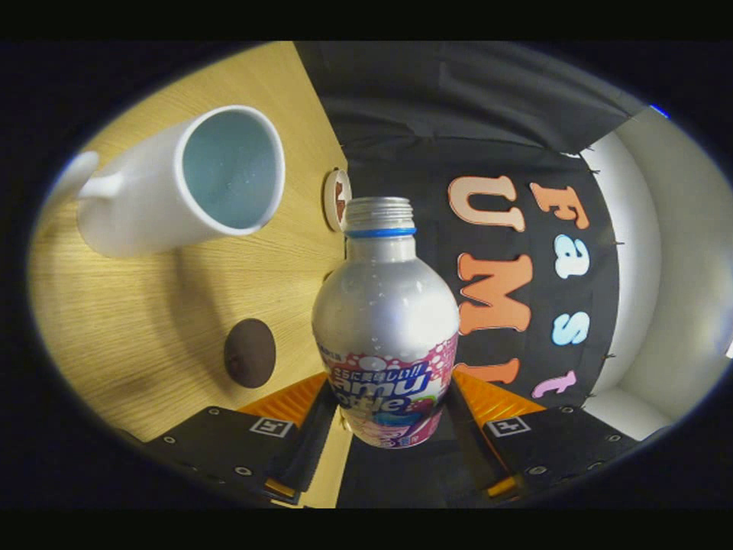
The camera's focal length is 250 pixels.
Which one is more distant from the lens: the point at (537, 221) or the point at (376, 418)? The point at (537, 221) sits farther back.
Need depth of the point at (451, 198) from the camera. Estimated at 30.7 inches.
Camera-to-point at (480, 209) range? Close to 30.2 inches.
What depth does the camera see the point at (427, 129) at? Its depth is about 27.3 inches.
